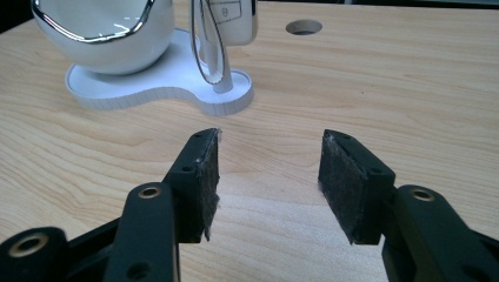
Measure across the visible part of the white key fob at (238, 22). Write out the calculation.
True span ≈ 2.7 cm
Edges: (217, 22), (255, 22)
Span in pixels = 255 - 217 = 38 px
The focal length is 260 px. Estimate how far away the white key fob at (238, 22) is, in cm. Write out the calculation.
Depth = focal length × true span / span in pixels = 260 × 2.7 / 38 = 18.5 cm
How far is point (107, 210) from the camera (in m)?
0.189
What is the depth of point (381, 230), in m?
0.076
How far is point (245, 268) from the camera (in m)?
0.151
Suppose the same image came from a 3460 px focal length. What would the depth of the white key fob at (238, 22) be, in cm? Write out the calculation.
Depth = focal length × true span / span in pixels = 3460 × 2.7 / 38 = 245.8 cm
